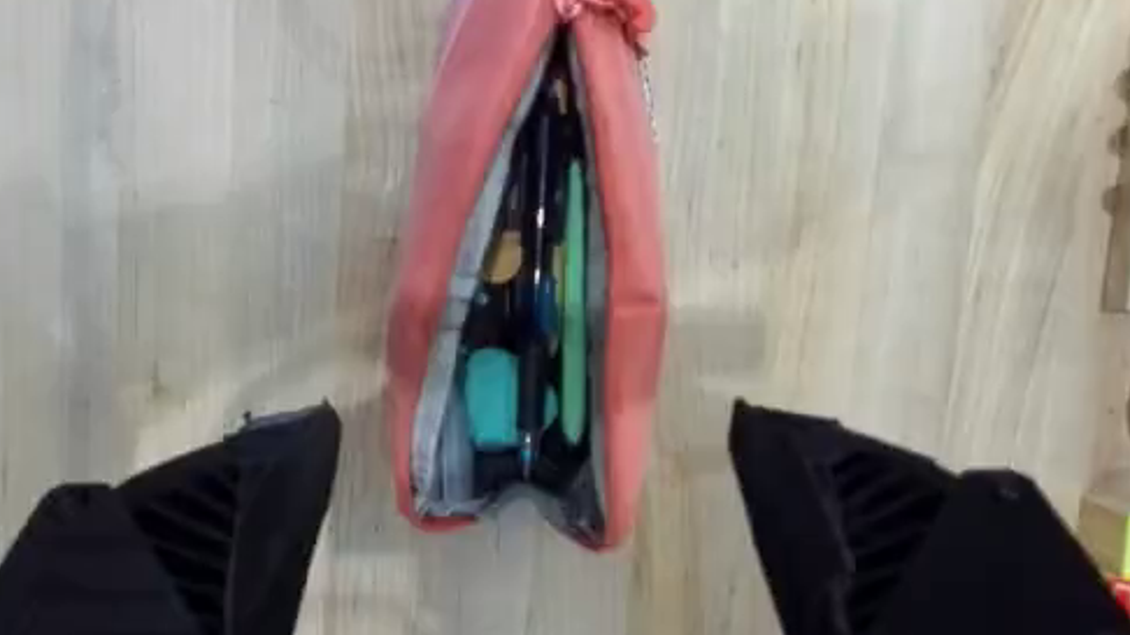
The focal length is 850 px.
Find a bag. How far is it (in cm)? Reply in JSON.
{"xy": [528, 305], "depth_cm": 33.1}
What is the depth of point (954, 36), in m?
0.362
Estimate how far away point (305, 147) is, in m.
0.354
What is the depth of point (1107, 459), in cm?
39.1
